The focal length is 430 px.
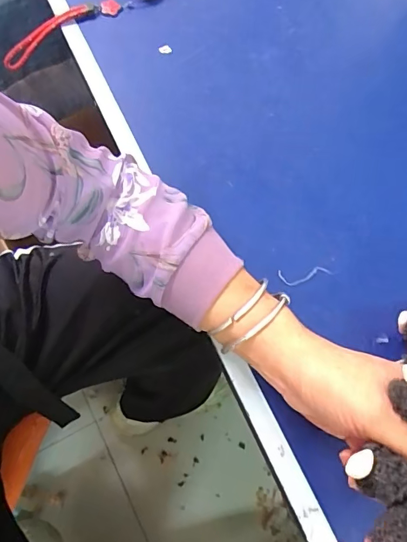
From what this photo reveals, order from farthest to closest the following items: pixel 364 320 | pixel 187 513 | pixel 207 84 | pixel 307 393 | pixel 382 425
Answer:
1. pixel 187 513
2. pixel 207 84
3. pixel 364 320
4. pixel 307 393
5. pixel 382 425

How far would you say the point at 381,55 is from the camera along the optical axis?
53.1 centimetres

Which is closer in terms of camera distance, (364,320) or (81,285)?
(364,320)

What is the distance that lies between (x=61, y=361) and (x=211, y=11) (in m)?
0.464

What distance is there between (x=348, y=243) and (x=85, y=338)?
307mm

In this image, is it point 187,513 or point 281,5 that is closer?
point 281,5

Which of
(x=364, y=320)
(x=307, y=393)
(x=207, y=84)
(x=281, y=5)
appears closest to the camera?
(x=307, y=393)

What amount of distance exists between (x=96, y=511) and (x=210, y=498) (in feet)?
0.689

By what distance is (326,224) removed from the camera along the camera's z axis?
438mm

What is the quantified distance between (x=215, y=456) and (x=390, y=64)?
715mm

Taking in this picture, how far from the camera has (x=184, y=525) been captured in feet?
2.631

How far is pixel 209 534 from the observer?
0.799 meters

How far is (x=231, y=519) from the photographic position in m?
0.808

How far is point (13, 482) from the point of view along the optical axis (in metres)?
0.572

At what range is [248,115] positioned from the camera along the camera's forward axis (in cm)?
48.3

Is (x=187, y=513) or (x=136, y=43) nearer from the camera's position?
(x=136, y=43)

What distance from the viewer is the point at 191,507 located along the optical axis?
81.2 centimetres

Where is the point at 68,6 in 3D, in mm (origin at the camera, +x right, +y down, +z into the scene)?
(-164, -321, 503)

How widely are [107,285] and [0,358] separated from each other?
0.453 feet

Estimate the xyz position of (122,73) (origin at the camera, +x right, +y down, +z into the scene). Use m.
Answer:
(-0.092, -0.225, 0.477)

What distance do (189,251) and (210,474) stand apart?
2.109 ft

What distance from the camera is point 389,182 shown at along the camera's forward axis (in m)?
0.459

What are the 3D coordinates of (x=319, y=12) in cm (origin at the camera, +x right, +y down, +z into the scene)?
(14.4, -32.3, 53.9)
